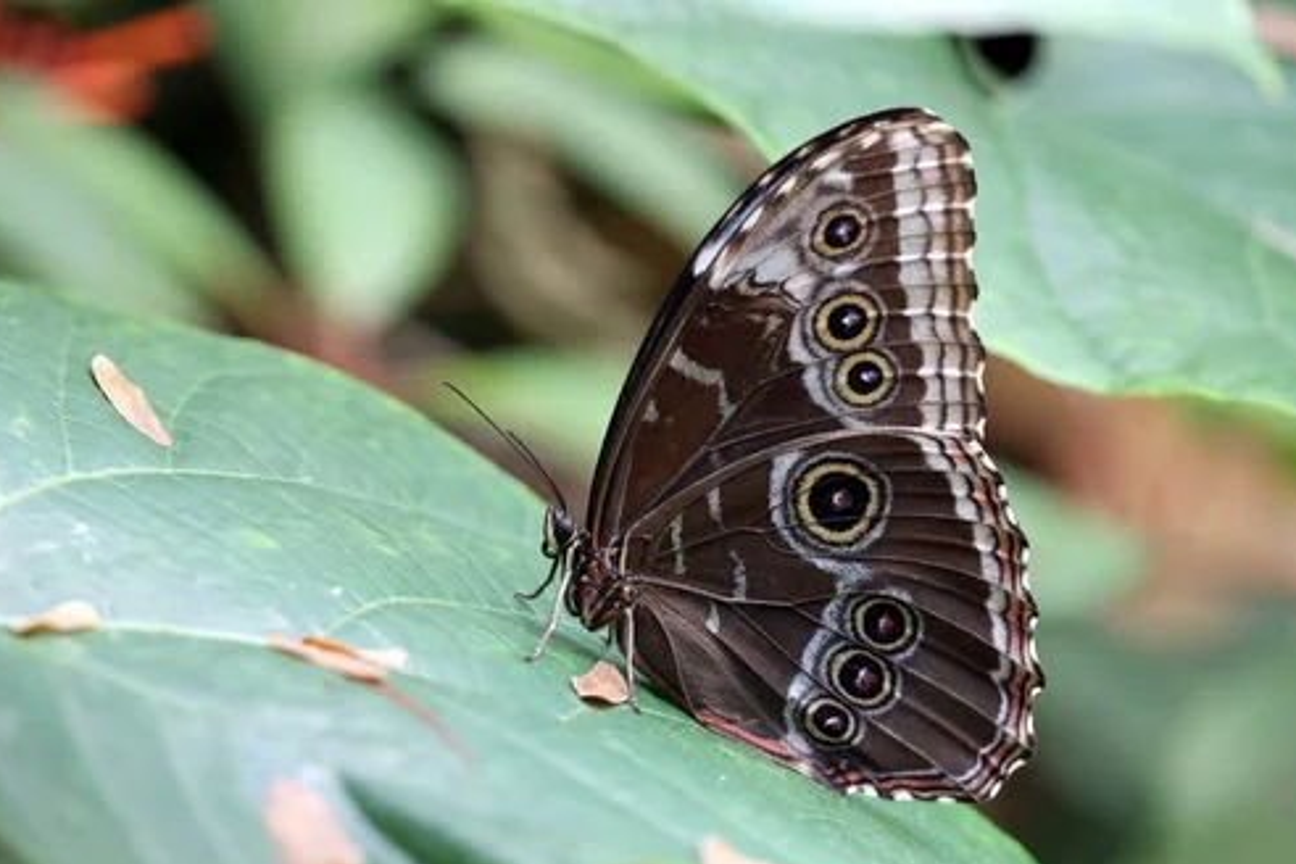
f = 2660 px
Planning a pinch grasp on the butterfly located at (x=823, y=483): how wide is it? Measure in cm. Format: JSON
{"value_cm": 6.6}

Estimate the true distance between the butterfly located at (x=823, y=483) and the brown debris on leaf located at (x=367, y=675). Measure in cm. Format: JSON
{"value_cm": 11.3}

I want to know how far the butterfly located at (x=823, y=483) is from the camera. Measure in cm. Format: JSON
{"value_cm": 39.0}

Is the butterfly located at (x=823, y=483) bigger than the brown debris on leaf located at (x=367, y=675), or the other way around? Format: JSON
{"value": "butterfly"}

